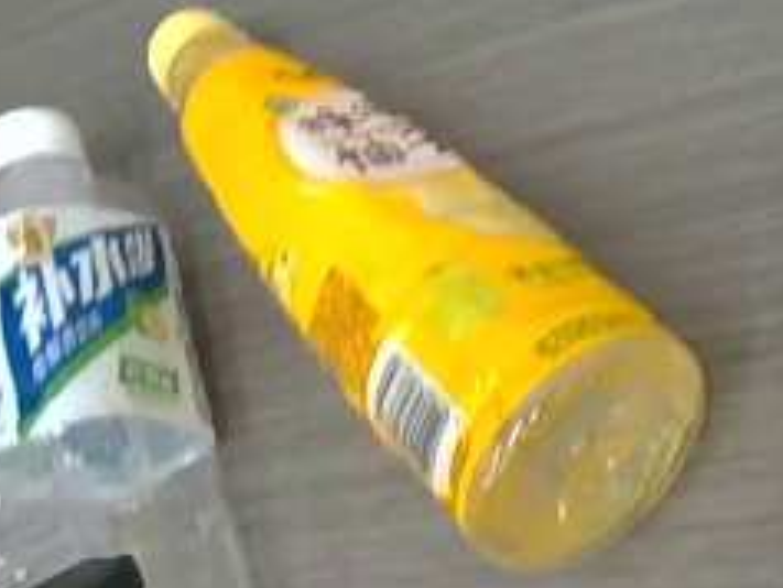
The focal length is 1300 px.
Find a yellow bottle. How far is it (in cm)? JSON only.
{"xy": [447, 312], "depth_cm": 29.0}
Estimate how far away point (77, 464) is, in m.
0.36
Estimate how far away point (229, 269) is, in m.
0.42
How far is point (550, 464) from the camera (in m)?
0.29
